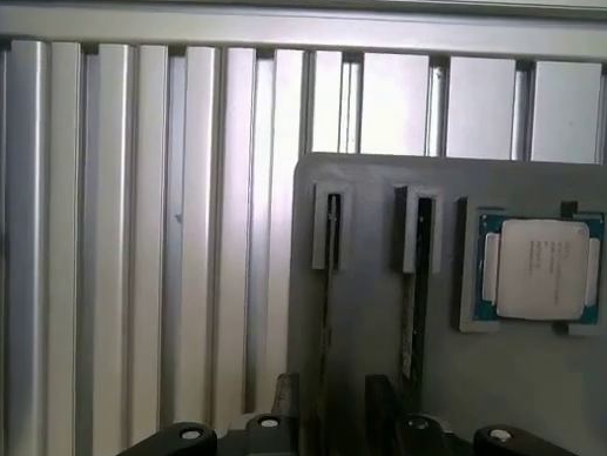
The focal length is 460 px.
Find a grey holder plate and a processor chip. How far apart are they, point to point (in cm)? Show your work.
Grey holder plate: at (369, 252), depth ≈ 20.6 cm
Processor chip: at (544, 267), depth ≈ 19.2 cm
Difference in the image plane ≈ 7.2 cm
Depth difference = 20.6 - 19.2 = 1.4 cm
Total distance = √(difference in the image plane² + depth difference²) = √(7.2² + 1.4²) = 7.3 cm
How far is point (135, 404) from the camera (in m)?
0.215
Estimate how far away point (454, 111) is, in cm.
21.0
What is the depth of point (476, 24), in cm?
21.1
